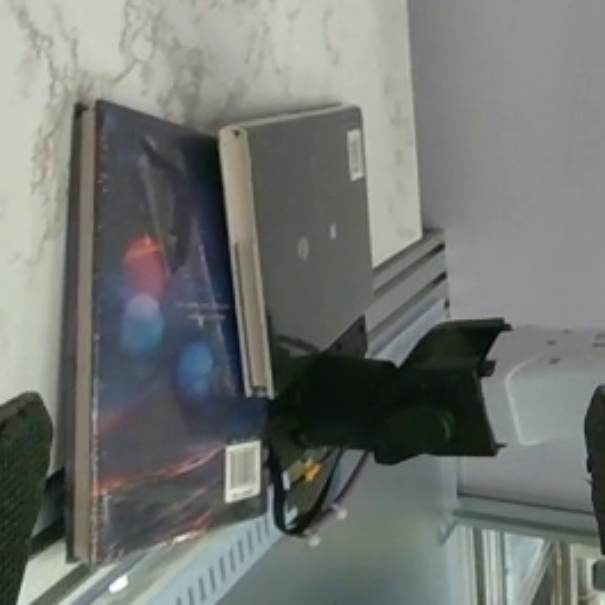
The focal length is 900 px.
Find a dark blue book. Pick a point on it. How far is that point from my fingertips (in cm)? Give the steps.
Where the fingertips would meet: at (311, 403), depth: about 14.9 cm
Dark blue book: at (163, 453), depth: about 45.0 cm
Forward = object depth - fingertip depth = 45.0 - 14.9 = 30.1 cm
Right of the fingertips: about -7.8 cm
Down from the fingertips: about 6.3 cm
Distance = sqrt(forward^2 + right^2 + down^2) = sqrt(30.1^2 + (-7.8)^2 + 6.3^2) = 31.7 cm
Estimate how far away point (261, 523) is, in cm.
58.9
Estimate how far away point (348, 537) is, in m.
0.710
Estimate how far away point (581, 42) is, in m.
0.765
